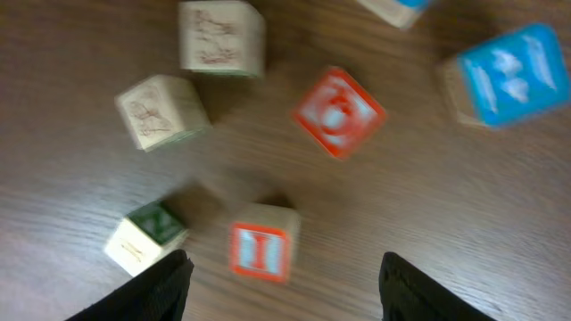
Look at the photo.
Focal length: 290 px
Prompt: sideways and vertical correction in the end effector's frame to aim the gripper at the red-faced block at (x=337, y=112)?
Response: Aligning the claw with the red-faced block at (x=337, y=112) in the tool frame takes 0.024 meters right and 0.036 meters up.

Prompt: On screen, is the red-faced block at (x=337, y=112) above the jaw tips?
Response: Yes.

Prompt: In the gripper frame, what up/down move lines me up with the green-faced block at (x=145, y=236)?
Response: The gripper's vertical error to the green-faced block at (x=145, y=236), expressed in its own frame, is 0.038 meters down.

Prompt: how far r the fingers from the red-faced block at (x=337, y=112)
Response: Right now, the red-faced block at (x=337, y=112) is 0.071 meters from the gripper tips.

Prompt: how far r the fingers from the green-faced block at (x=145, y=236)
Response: Right now, the green-faced block at (x=145, y=236) is 0.107 meters from the gripper tips.

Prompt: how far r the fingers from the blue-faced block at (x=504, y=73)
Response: Right now, the blue-faced block at (x=504, y=73) is 0.113 meters from the gripper tips.

